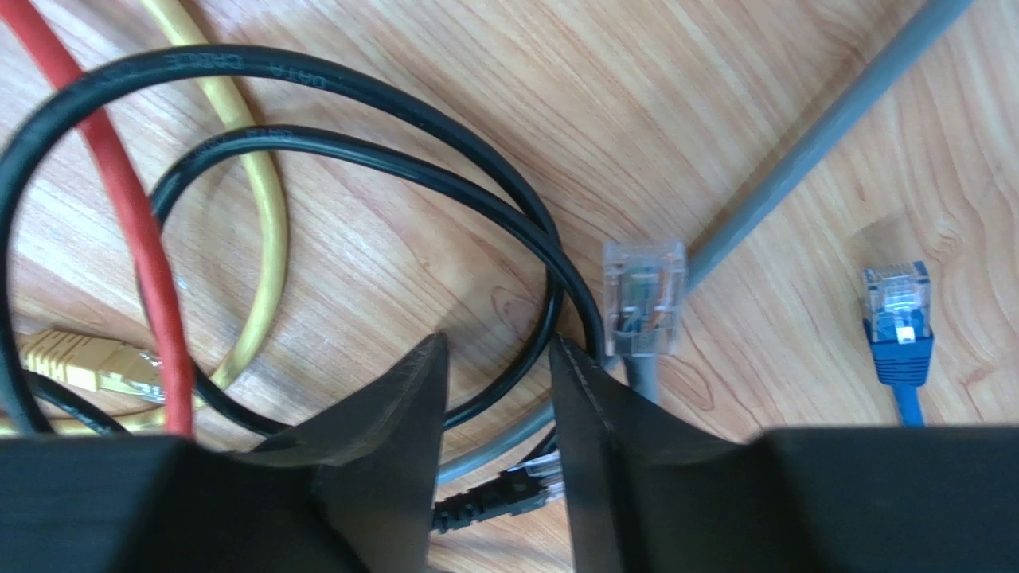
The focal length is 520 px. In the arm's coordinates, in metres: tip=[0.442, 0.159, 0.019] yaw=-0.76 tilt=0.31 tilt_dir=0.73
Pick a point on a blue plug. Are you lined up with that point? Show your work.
Blue plug: pixel (897, 316)
Going straight down, the gripper lands at: (500, 341)
Error right in the image ≈ 0.099 m
Error up in the image ≈ 0.018 m
Image right, in the arm's axes = (cos(yaw), sin(yaw)) = (cos(-0.76), sin(-0.76)) = (0.725, -0.689)
Image up, in the arm's axes = (-sin(yaw), cos(yaw)) = (0.689, 0.725)
Move = error right · image right + error up · image up = 0.099 · (0.725, -0.689) + 0.018 · (0.689, 0.725) = (0.084, -0.055) m
Goal = tip + move = (0.442, 0.159) + (0.084, -0.055) = (0.526, 0.104) m
Distance to move = √(0.084² + (-0.055)²) = 0.100 m
Lined up (within 0.02 m)? 0.100 ≥ 0.02, so no
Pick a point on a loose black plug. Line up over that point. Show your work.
Loose black plug: pixel (497, 504)
Going straight down, the gripper lands at: (500, 341)
Error right in the image ≈ -0.003 m
Error up in the image ≈ -0.064 m
Image right, in the arm's axes = (cos(yaw), sin(yaw)) = (cos(-0.76), sin(-0.76)) = (0.725, -0.689)
Image up, in the arm's axes = (-sin(yaw), cos(yaw)) = (0.689, 0.725)
Move = error right · image right + error up · image up = -0.003 · (0.725, -0.689) + (-0.064) · (0.689, 0.725) = (-0.046, -0.044) m
Goal = tip + move = (0.442, 0.159) + (-0.046, -0.044) = (0.396, 0.115) m
Distance to move = √((-0.046)² + (-0.044)²) = 0.064 m
Already lined up (within 0.02 m)? 0.064 ≥ 0.02, so no
